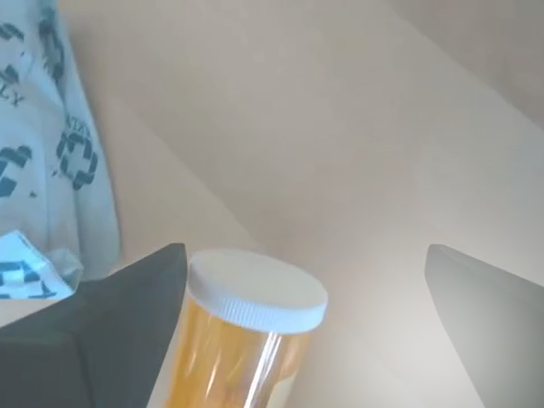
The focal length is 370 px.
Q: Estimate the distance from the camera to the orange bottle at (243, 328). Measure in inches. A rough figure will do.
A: It's about 4 inches away.
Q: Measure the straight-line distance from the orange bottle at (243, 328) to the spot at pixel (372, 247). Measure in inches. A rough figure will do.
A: Around 2 inches, point to point.
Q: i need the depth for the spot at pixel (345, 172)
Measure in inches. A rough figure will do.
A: 5 inches, roughly.
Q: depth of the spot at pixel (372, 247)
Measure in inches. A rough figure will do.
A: Estimated at 5 inches.
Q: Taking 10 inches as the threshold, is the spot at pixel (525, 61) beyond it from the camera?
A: nope
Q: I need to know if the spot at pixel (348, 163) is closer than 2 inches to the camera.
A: nope
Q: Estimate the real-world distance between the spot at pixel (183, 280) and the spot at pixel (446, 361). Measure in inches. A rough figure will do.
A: roughly 4 inches
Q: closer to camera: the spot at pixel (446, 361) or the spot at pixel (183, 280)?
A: The spot at pixel (183, 280).
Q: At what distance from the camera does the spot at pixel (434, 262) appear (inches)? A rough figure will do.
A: The depth is 4 inches.
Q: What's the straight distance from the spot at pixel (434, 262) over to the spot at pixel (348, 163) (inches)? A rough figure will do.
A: Somewhere around 2 inches.
